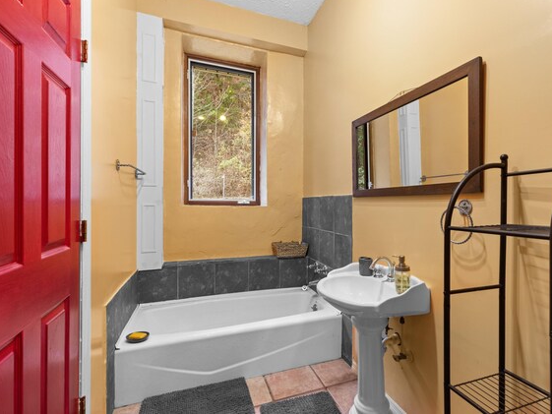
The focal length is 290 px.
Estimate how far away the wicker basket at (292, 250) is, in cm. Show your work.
Edges: (271, 250), (308, 249)
Actual size: about 35.0 cm
Size in the image = sqrt((308 - 271)^2 + (250 - 249)^2) = 37 px
Distance = focal length * actual size / size in the image = 290 * 35.0 / 37 = 274.3 cm
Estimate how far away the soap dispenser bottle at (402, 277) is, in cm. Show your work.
Edges: (402, 255), (402, 294)
Actual size: about 19.0 cm
Size in the image = 294 - 255 = 39 px
Distance = focal length * actual size / size in the image = 290 * 19.0 / 39 = 141.3 cm
